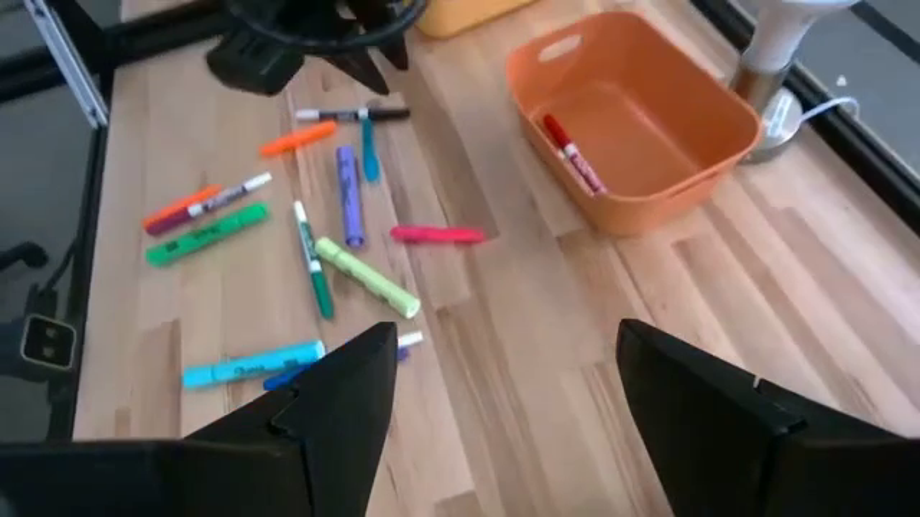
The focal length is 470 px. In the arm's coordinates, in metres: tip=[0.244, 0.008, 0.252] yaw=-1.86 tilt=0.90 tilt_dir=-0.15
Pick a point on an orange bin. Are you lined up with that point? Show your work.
Orange bin: pixel (663, 129)
Spot straight below the gripper: (549, 469)
Error right in the picture ≈ 0.137 m
Error up in the picture ≈ 0.303 m
Picture right, in the arm's axes = (cos(yaw), sin(yaw)) = (cos(-1.86), sin(-1.86)) = (-0.285, -0.958)
Picture up, in the arm's axes = (-sin(yaw), cos(yaw)) = (0.958, -0.285)
Move = error right · picture right + error up · picture up = 0.137 · (-0.285, -0.958) + 0.303 · (0.958, -0.285) = (0.251, -0.218) m
New position = tip + move = (0.244, 0.008) + (0.251, -0.218) = (0.495, -0.210) m
Distance to move = √(0.251² + (-0.218)²) = 0.332 m
Lined up (within 0.02 m)? 0.332 ≥ 0.02, so no
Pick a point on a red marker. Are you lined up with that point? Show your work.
Red marker: pixel (410, 234)
Spot straight below the gripper: (549, 469)
Error right in the picture ≈ -0.110 m
Error up in the picture ≈ 0.200 m
Picture right, in the arm's axes = (cos(yaw), sin(yaw)) = (cos(-1.86), sin(-1.86)) = (-0.285, -0.958)
Picture up, in the arm's axes = (-sin(yaw), cos(yaw)) = (0.958, -0.285)
Move = error right · picture right + error up · picture up = -0.110 · (-0.285, -0.958) + 0.200 · (0.958, -0.285) = (0.223, 0.048) m
New position = tip + move = (0.244, 0.008) + (0.223, 0.048) = (0.467, 0.056) m
Distance to move = √(0.223² + 0.048²) = 0.228 m
Lined up (within 0.02 m)? 0.228 ≥ 0.02, so no
